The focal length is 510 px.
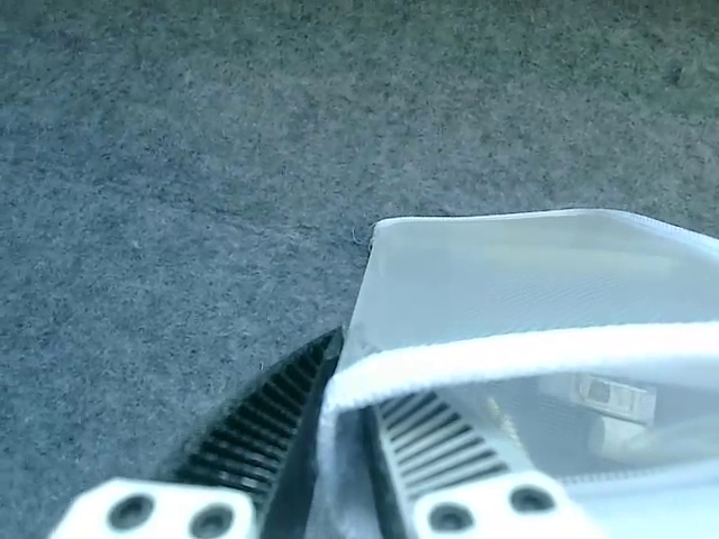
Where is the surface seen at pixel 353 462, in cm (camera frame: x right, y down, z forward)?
(-0.2, 4.2, 10.9)

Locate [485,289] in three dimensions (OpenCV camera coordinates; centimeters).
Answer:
(6.3, 1.2, 25.7)

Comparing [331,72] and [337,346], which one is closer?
[337,346]

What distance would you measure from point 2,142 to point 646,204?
1.234ft

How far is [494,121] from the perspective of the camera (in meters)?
0.306

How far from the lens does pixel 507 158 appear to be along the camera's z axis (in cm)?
30.2

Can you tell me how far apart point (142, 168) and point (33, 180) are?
0.201 ft

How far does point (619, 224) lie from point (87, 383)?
0.302m

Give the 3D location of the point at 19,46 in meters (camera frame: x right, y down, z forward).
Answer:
(-0.209, -0.134, 0.310)

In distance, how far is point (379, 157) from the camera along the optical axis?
0.985 feet

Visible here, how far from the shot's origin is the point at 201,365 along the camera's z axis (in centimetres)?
27.1

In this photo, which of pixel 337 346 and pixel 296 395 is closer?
pixel 296 395

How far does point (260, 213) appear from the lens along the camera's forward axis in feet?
0.954

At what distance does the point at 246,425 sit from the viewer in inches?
3.74

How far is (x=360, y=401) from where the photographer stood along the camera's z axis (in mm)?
102

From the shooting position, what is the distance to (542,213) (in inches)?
11.54

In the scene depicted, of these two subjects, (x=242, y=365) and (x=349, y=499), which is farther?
(x=242, y=365)

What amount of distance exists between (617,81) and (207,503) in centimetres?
33.4

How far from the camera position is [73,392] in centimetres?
26.6

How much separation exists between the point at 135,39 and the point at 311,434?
301 mm

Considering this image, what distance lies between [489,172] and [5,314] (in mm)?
280

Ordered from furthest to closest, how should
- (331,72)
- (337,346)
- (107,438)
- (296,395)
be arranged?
(331,72) > (107,438) > (337,346) > (296,395)

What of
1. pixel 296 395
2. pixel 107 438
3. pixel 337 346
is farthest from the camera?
pixel 107 438
